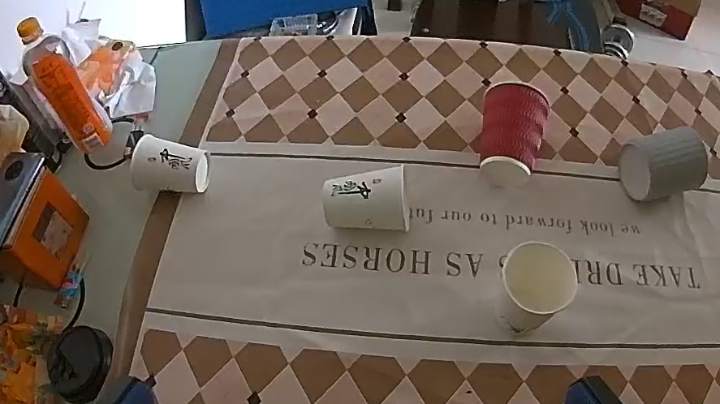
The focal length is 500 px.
[request] To reach the grey ribbed cup at 661,165, which way would the red ribbed cup at 516,109 need to slide across the image, right or left?
[reply] right
[request] In terms of width, is the small white cup at 160,165 larger than 10 cm? (yes/no)
[reply] No
[request] For the small white cup at 160,165 to end up at the grey ribbed cup at 661,165, does it shift right or left?
[reply] right
